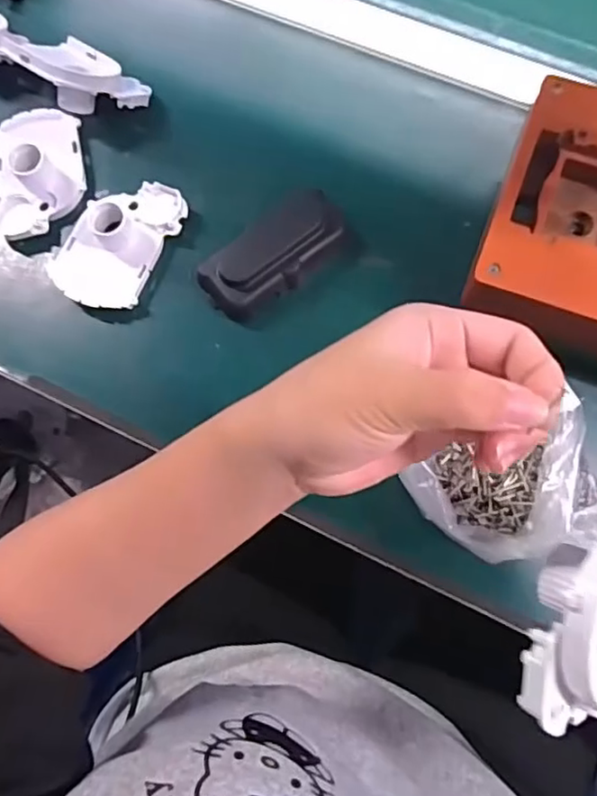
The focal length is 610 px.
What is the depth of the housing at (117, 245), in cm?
43.3
